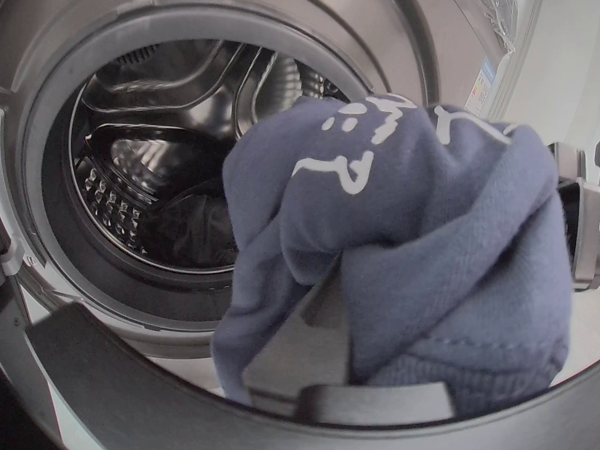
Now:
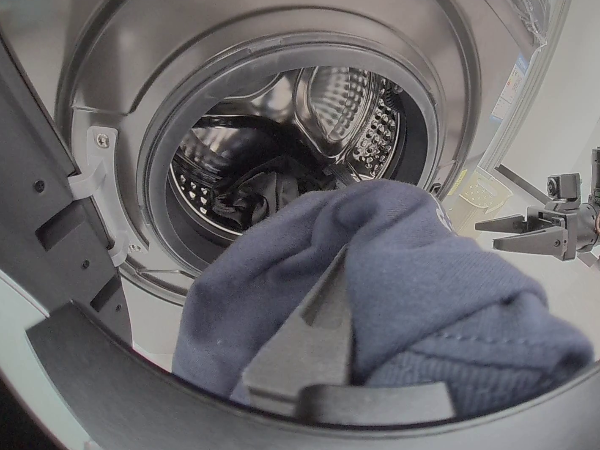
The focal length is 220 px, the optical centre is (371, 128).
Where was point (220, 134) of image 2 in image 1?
[160, 150]
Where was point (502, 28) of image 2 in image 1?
[464, 23]
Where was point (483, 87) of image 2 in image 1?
[445, 93]
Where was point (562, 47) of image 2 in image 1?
[526, 72]
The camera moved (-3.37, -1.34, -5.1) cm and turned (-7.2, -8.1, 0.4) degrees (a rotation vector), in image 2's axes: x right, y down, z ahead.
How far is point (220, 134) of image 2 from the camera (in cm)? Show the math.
Same point in image 1: (160, 150)
Lens distortion: too large to triangulate
Depth ≈ 39.2 cm
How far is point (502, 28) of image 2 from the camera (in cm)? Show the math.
Same point in image 1: (464, 23)
Lens distortion: too large to triangulate
Depth ≈ 22.2 cm
